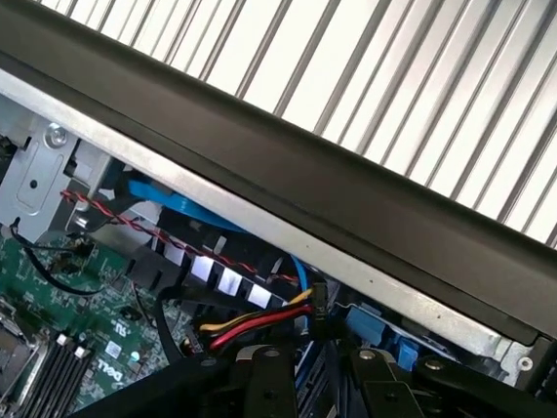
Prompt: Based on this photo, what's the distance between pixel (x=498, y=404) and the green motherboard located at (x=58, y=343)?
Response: Straight line: 36.8 cm.

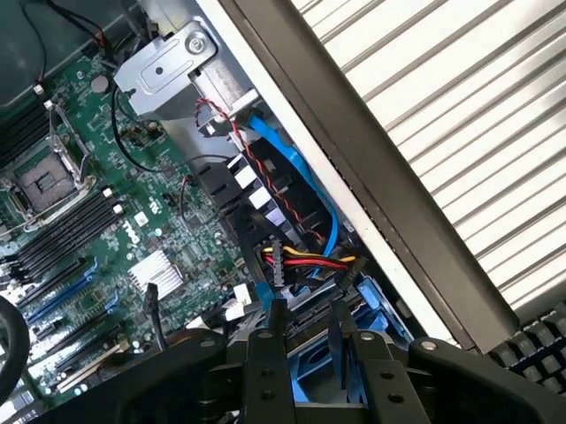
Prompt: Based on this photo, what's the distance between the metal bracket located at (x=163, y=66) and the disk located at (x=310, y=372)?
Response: Straight line: 26.4 cm.

